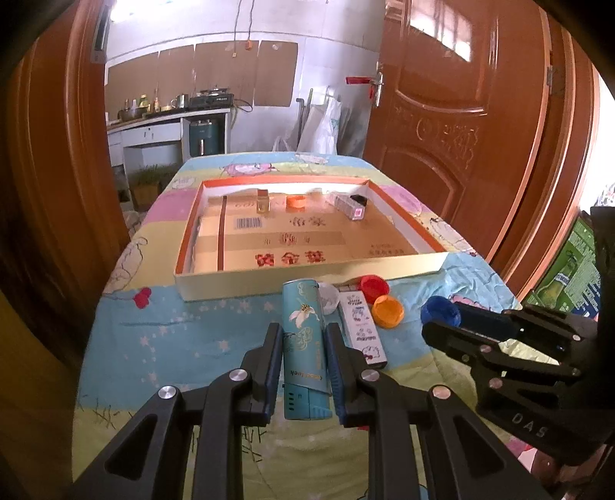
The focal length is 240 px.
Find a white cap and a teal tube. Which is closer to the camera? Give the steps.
White cap: pixel (330, 302), depth ~ 20.7 cm
Teal tube: pixel (304, 345), depth ~ 11.6 cm
Compare the depths: 11.6 < 20.7
Closer: teal tube
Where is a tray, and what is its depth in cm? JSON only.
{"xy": [307, 268], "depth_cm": 20.8}
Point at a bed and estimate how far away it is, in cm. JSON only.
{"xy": [161, 331], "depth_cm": 16.8}
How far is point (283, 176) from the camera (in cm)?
37.1
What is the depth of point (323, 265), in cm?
21.1
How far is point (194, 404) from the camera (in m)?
0.07
